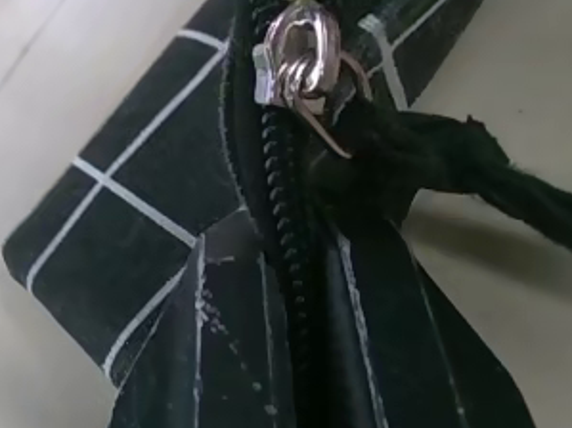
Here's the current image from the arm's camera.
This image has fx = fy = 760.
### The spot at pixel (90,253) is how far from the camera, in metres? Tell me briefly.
The depth of the spot at pixel (90,253) is 0.135 metres.

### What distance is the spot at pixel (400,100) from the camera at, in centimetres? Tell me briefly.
The spot at pixel (400,100) sits 9.3 centimetres from the camera.

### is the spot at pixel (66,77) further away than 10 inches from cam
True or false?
False

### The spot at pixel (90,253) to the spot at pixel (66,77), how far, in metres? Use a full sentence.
The estimated distance from the spot at pixel (66,77) to the spot at pixel (90,253) is 0.071 metres.

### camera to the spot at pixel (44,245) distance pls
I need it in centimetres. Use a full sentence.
The camera sees the spot at pixel (44,245) at a depth of 14.4 centimetres.

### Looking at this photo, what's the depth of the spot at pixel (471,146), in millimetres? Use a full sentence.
In camera coordinates, the spot at pixel (471,146) has a depth of 80 millimetres.

